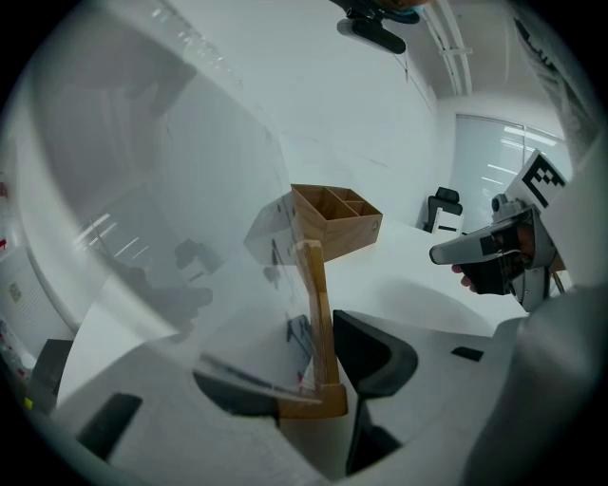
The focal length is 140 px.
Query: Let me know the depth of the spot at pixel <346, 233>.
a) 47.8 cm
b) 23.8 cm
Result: b
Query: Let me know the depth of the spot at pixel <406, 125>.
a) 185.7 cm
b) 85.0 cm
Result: b
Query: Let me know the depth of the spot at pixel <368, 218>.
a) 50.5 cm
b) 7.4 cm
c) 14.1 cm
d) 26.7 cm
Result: d
